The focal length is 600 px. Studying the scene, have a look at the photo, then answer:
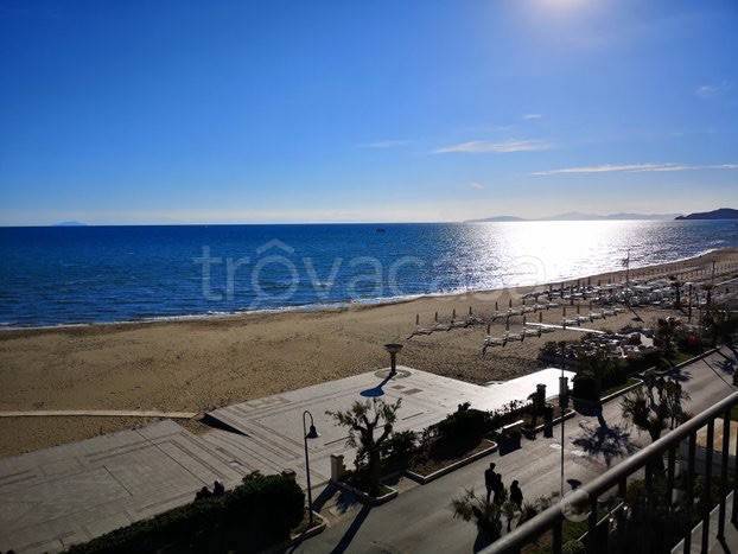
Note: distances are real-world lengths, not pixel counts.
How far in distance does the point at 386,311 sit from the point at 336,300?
11.1 m

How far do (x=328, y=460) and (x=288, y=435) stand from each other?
2.60m

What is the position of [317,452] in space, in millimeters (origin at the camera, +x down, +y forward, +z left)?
(5417, 18422, 1592)

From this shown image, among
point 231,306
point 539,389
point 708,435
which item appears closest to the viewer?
point 708,435

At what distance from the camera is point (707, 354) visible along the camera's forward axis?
29094 millimetres

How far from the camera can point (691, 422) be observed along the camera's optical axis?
283cm

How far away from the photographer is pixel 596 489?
7.09 ft

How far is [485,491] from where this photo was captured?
49.6ft

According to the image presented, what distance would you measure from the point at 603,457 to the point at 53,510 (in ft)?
48.7

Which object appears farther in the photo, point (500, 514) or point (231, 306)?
point (231, 306)

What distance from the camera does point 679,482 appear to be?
22.2 ft

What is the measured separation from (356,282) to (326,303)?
17724mm

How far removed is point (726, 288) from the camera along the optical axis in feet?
181

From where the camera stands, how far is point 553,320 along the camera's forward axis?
42438mm

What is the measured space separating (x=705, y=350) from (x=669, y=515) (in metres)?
30.6

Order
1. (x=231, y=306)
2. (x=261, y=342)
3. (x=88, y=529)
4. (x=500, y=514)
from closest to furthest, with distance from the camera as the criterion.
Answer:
1. (x=500, y=514)
2. (x=88, y=529)
3. (x=261, y=342)
4. (x=231, y=306)

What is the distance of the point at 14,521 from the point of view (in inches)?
579

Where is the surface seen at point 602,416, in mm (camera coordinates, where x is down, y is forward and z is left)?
(4832, 20609, -8046)

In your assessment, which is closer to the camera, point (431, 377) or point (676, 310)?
point (431, 377)

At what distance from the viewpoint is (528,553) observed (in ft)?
34.6

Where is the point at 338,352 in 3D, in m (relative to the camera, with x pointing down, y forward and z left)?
(4.23, 33.28, 1.69)

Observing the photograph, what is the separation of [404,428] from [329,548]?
786cm

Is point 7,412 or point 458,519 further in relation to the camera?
point 7,412
